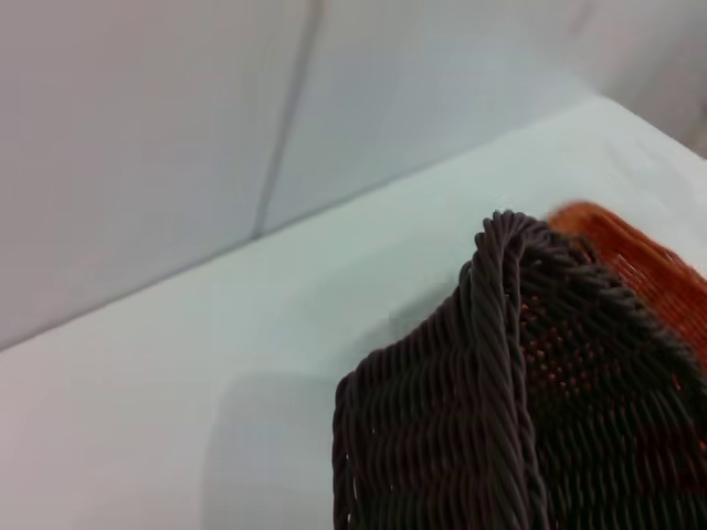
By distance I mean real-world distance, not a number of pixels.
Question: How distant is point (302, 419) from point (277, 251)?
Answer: 0.166 meters

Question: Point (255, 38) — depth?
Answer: 0.407 meters

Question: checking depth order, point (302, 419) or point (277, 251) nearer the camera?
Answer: point (302, 419)

